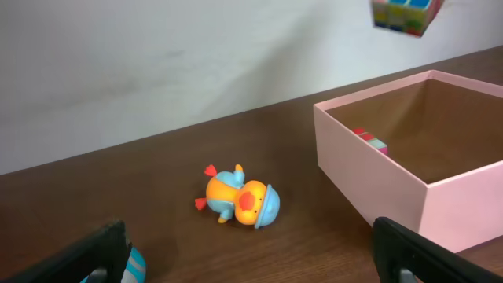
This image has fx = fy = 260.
Query: Suppose the gripper grabbed at its current spot and missed the cube at <405, 16>; from the camera's view, was the miss to the right or left of the cube at <405, 16>?
(A) right (B) left
Result: B
Query: Someone told to hand over the left one of the cube at <405, 16> and the duck toy, as seen in this photo, gives the cube at <405, 16>. Was that wrong?
(A) no (B) yes
Result: B
Query: Which of the cube at <405, 16> or the duck toy would a wiper moving downward from the image's top border reach sooner?
(A) the duck toy (B) the cube
Result: B
Query: In pixel coordinates where y counts downward from the top row, which of the cube at <405, 16> or the duck toy has the larger y value?
(A) the cube (B) the duck toy
Result: B
